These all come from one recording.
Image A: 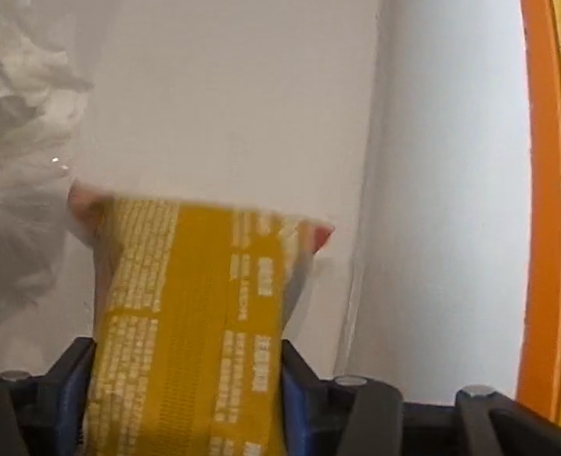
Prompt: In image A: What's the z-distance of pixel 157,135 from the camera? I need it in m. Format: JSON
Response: {"result_m": 0.204}

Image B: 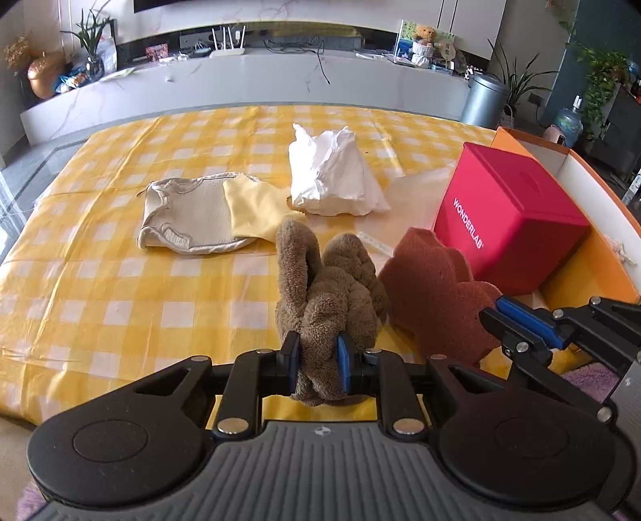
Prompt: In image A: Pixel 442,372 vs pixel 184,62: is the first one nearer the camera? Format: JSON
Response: {"result": true}

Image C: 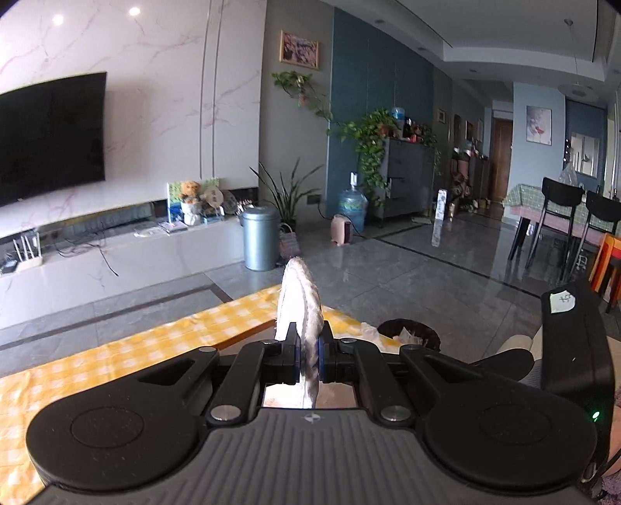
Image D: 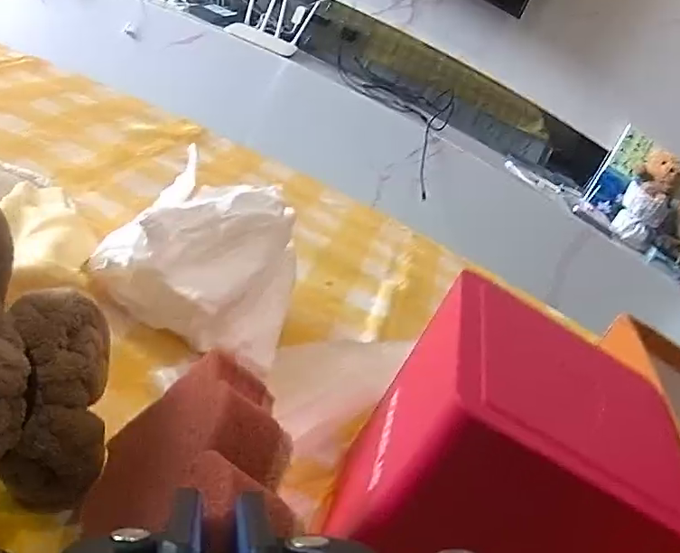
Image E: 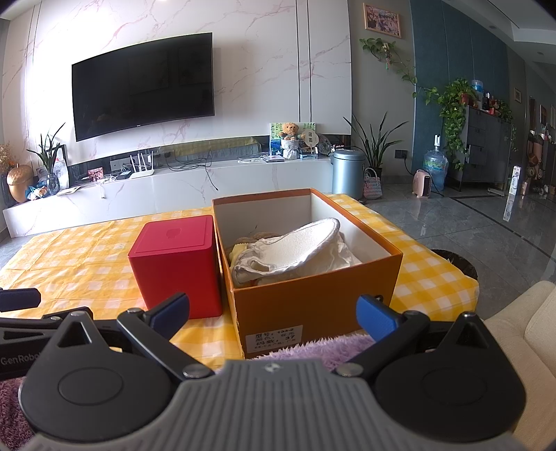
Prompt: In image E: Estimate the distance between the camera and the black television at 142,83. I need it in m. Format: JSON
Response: {"result_m": 1.546}

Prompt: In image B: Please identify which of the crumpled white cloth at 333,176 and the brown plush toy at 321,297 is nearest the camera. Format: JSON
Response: {"result": "brown plush toy"}

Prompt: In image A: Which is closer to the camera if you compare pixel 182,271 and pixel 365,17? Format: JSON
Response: {"result": "pixel 182,271"}

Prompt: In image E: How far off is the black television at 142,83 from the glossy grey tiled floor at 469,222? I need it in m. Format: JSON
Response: {"result_m": 2.705}

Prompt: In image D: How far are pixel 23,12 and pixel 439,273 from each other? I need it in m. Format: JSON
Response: {"result_m": 1.770}

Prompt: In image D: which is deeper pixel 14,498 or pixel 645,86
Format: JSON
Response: {"result": "pixel 645,86"}

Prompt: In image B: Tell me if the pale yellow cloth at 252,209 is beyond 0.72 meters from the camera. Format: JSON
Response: {"result": false}

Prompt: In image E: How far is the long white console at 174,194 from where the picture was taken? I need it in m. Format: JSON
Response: {"result_m": 1.828}

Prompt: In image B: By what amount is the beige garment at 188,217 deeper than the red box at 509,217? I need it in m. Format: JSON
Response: {"result_m": 0.099}

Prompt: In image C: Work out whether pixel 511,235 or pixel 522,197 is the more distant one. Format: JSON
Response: {"result": "pixel 511,235"}

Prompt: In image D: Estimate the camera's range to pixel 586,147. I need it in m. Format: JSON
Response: {"result_m": 1.933}

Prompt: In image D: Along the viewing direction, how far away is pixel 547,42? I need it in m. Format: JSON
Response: {"result_m": 1.833}

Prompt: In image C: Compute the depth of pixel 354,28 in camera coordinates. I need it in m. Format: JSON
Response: {"result_m": 2.278}

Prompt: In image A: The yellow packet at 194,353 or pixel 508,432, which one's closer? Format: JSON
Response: {"result": "pixel 508,432"}

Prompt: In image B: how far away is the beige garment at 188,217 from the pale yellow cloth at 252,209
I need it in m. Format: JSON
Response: {"result_m": 0.075}

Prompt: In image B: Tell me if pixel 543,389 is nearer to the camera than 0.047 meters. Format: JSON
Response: {"result": false}

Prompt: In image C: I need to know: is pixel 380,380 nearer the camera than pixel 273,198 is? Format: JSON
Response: {"result": true}

